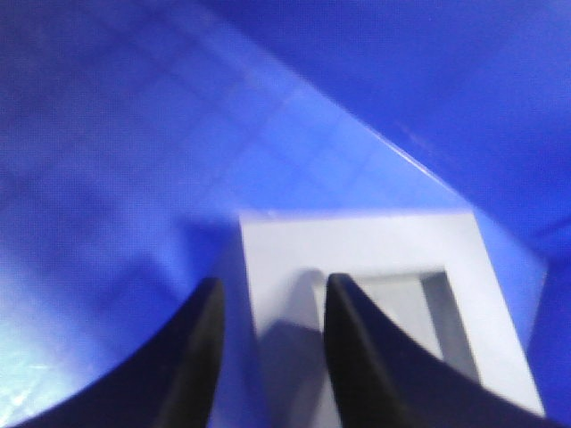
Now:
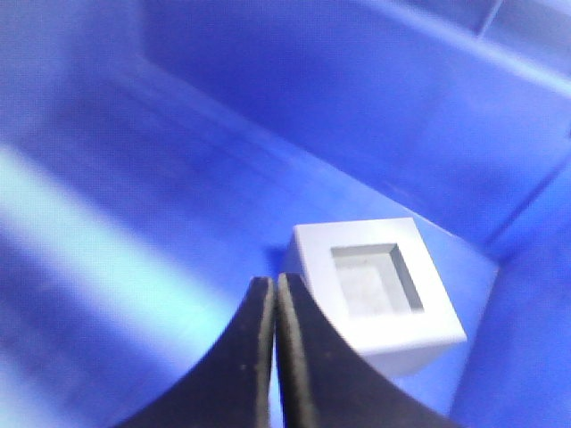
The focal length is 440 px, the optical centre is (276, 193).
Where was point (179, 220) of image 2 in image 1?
[31, 172]
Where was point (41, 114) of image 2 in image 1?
out of view
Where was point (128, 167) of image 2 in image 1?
out of view
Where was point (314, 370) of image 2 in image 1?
on the gripper
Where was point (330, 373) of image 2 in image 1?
on the gripper
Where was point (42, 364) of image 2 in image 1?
out of view
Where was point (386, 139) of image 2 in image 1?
[421, 53]
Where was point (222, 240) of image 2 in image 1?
[113, 215]
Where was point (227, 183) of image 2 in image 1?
[132, 104]
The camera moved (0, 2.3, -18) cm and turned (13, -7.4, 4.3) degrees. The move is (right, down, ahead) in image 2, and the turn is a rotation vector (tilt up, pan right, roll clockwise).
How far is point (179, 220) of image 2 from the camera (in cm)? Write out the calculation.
Match in image 1: (31, 172)
Lens distortion: small
With the camera's turn undone = (31, 172) rotated by (-13, 7.4, -4.3) degrees = (100, 287)
Disparity in x = 100 - 179 = -79 px
Pixels from centre = 100 - 276 = -176 px
Depth = (focal length * move right - pixels from centre * move ahead) / disparity = (440 * 0 - (-176) * (-18)) / (-79) = (0 - 3168) / (-79) = -3168 / (-79) = 40.1 cm
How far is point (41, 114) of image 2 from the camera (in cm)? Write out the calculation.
Match in image 1: out of view, so can't triangulate
Depth by eye ~ 43.1 cm
